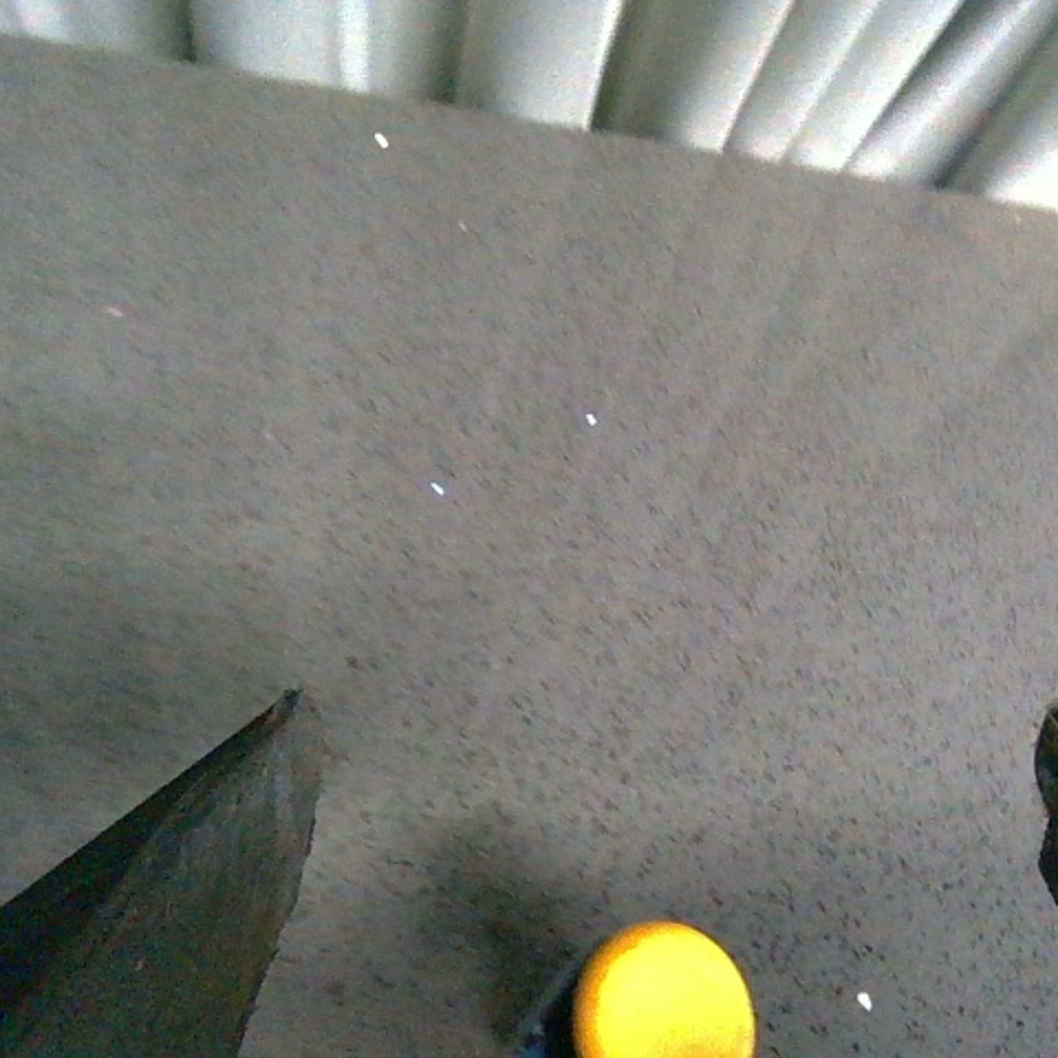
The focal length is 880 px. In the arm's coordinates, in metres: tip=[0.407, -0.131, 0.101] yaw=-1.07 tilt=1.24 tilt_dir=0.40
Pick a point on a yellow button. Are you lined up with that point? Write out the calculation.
Yellow button: pixel (664, 992)
Spot straight below the gripper: (430, 1024)
Gap right in the picture ~ 0.034 m
Gap up in the picture ~ -0.006 m (measured parallel to the ground, though from here the point appears above the landing spot)
Picture right, in the arm's axes = (cos(yaw), sin(yaw)) = (cos(-1.07), sin(-1.07)) = (0.480, -0.877)
Picture up, in the arm's axes = (-sin(yaw), cos(yaw)) = (0.877, 0.480)
Move = gap right * picture right + gap up * picture up = 0.034 * (0.480, -0.877) + (-0.006) * (0.877, 0.480) = (0.011, -0.033) m
Goal = tip + move = (0.407, -0.131) + (0.011, -0.033) = (0.418, -0.164) m
Length of the move = sqrt(0.011**2 + (-0.033)**2) = 0.035 m
Lined up (within 0.02 m)? 0.035 >= 0.02, so no
